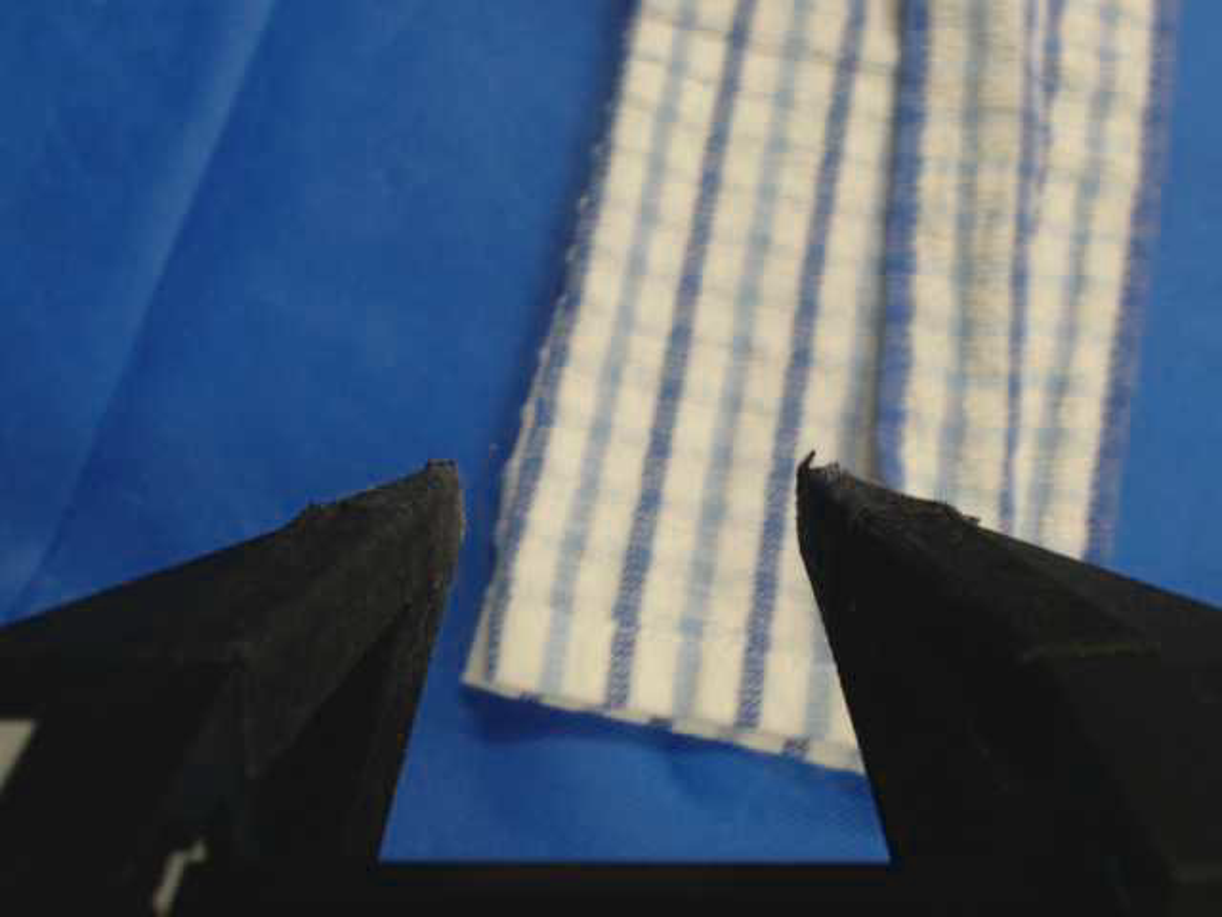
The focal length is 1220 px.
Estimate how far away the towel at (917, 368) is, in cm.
27.5
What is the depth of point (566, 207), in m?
0.285
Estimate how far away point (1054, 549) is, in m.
0.263
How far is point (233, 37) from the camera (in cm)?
29.3
